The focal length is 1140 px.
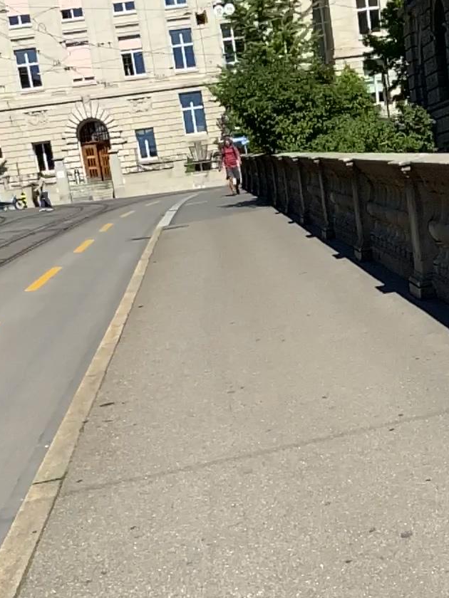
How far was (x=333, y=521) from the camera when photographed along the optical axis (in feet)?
13.6

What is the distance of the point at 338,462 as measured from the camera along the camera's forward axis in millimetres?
4838

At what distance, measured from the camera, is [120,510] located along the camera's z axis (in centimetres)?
469

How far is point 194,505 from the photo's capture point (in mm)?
4591
